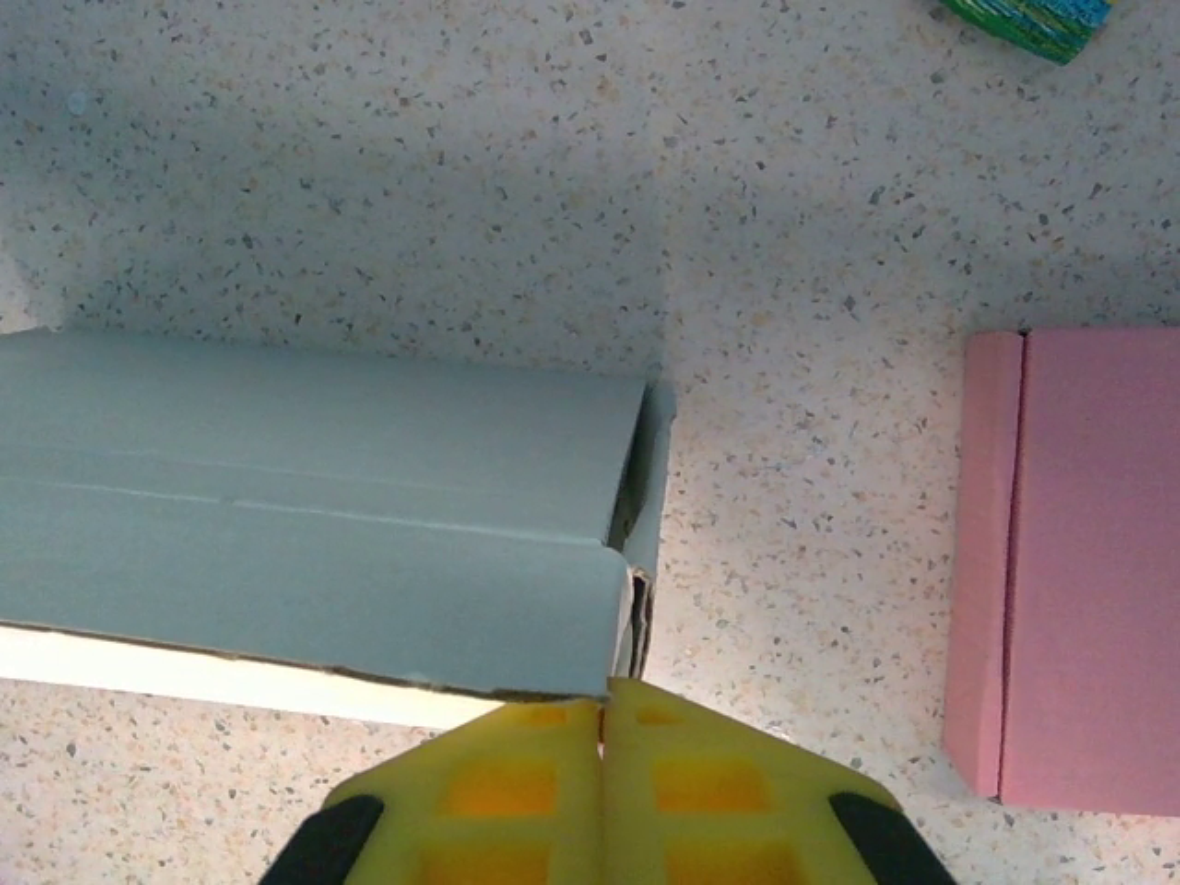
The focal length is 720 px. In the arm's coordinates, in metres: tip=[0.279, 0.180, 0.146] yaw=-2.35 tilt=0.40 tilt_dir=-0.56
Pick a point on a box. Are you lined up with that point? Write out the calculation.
Box: pixel (1062, 664)
Going straight down, the gripper lands at: (641, 531)
Gap right in the picture ≈ 0.114 m
Gap up in the picture ≈ -0.030 m
Picture right, in the arm's axes = (cos(yaw), sin(yaw)) = (cos(-2.35), sin(-2.35)) = (-0.703, -0.711)
Picture up, in the arm's axes = (-sin(yaw), cos(yaw)) = (0.711, -0.703)
Move = gap right · picture right + gap up · picture up = 0.114 · (-0.703, -0.711) + (-0.030) · (0.711, -0.703) = (-0.101, -0.060) m
Target = tip + move = (0.279, 0.180) + (-0.101, -0.060) = (0.178, 0.120) m
Length of the move = √((-0.101)² + (-0.060)²) = 0.117 m
Lined up (within 0.02 m)? 0.117 ≥ 0.02, so no
